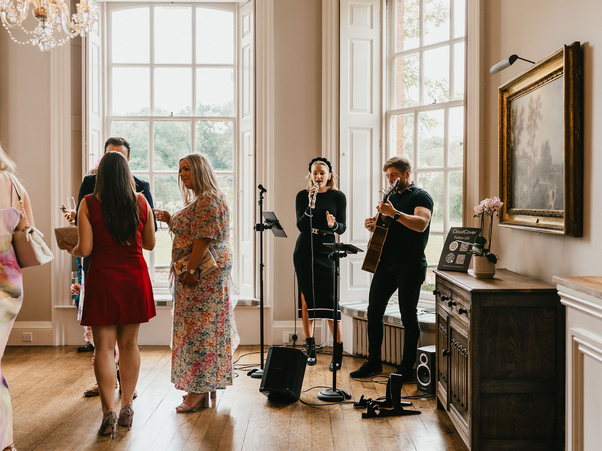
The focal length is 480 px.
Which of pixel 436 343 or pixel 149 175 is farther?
pixel 149 175

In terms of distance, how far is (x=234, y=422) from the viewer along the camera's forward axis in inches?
112

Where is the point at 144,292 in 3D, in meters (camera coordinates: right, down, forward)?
(-0.86, 0.37, 2.64)

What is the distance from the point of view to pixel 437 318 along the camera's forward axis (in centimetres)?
306

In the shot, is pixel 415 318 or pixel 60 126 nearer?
pixel 415 318

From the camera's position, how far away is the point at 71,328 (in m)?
4.57

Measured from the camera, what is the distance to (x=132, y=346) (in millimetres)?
2700

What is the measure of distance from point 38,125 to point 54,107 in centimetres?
23

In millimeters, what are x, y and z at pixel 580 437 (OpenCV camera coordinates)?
(1013, 770, 1754)

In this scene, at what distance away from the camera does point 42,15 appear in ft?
10.2

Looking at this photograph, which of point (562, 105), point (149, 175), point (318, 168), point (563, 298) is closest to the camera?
point (563, 298)

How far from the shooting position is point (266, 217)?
3355 mm

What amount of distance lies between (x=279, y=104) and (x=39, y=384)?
3.02m

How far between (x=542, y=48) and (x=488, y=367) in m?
1.76

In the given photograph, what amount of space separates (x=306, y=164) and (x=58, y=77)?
245 centimetres

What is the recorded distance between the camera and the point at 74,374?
3711 millimetres

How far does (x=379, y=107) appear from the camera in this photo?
4549 millimetres

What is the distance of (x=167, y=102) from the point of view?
488cm

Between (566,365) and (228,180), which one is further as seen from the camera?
(228,180)

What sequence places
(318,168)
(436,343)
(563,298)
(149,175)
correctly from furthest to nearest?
(149,175) > (318,168) > (436,343) > (563,298)

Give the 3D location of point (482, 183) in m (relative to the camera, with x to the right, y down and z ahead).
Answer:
(1.33, -0.31, 3.55)

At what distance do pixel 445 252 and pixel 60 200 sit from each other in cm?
349

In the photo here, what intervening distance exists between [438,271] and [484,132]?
47.3 inches
